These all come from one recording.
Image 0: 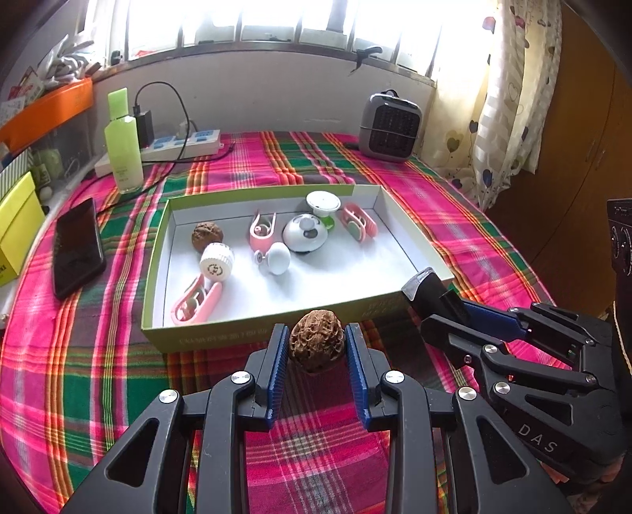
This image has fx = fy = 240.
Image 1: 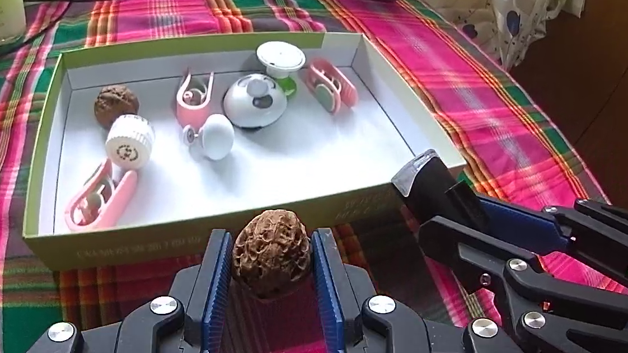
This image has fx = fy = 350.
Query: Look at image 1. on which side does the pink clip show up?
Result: left
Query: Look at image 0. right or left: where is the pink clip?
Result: left
